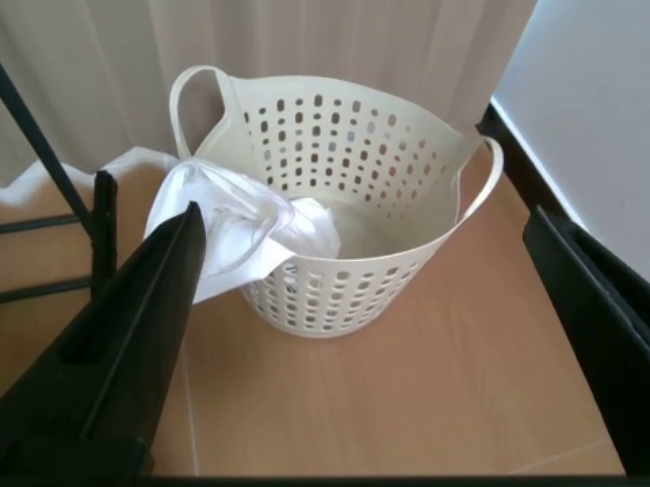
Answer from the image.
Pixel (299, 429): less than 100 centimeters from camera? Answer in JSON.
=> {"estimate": true}
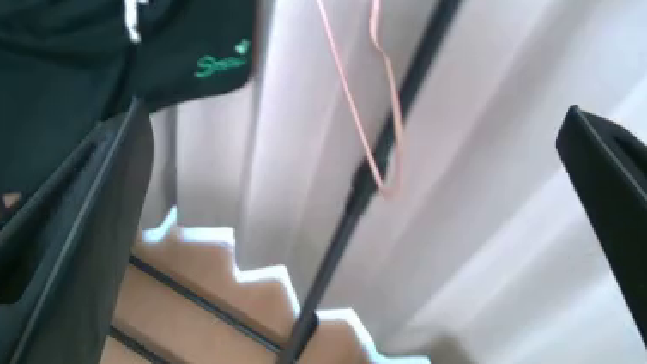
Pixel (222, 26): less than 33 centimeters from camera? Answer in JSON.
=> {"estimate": false}
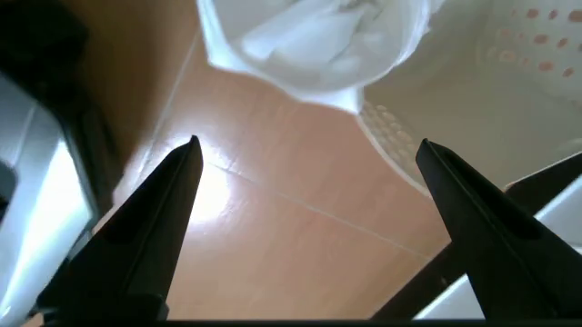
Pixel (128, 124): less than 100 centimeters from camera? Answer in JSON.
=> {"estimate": true}
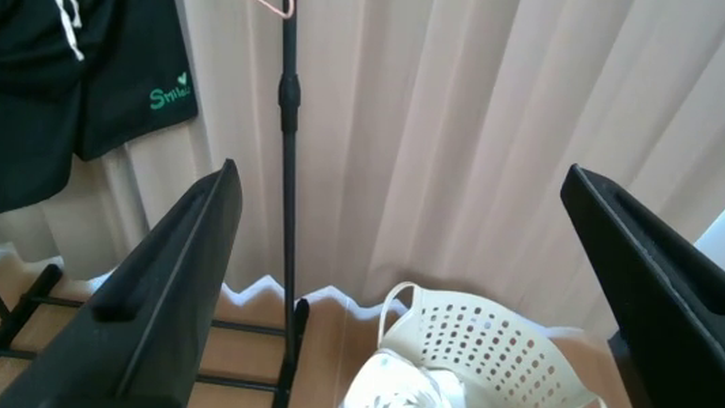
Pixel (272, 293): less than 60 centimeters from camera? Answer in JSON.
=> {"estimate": false}
